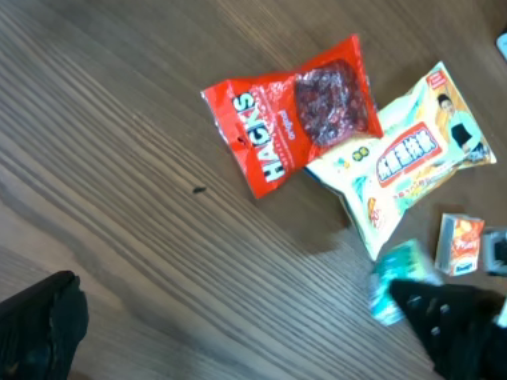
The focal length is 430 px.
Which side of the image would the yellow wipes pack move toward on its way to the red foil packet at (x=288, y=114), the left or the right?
left
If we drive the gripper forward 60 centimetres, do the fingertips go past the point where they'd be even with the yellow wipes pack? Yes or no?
yes
